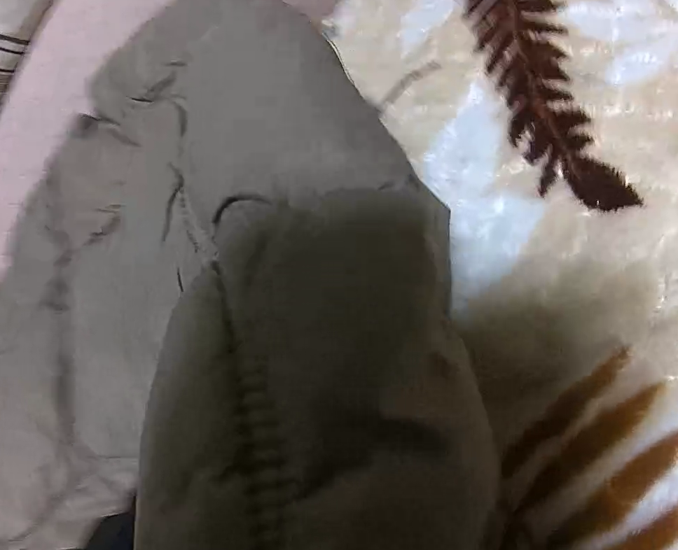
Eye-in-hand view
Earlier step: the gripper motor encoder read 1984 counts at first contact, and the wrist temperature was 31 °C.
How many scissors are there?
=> There are no scissors in view.
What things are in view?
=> A grey-olive garment, a patterned fleecy blanket, pink fabric
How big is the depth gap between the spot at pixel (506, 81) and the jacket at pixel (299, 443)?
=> 8.1 centimetres
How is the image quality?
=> Soft and slightly blurry, with dark shadow
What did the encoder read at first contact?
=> The encoder read 1984 counts at first contact.
